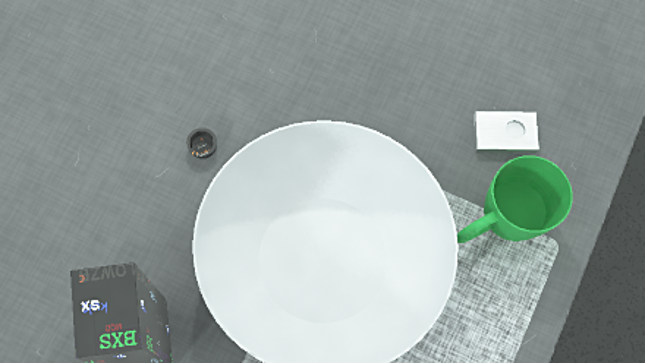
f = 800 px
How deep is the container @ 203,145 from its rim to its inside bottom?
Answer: 0.010 m
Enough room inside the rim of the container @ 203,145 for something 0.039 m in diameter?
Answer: no
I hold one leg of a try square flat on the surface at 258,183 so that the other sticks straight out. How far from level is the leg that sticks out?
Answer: 51°
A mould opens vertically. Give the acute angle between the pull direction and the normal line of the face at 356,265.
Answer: 0°
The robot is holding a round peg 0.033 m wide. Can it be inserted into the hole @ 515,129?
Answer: no
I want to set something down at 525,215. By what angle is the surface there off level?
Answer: 0°
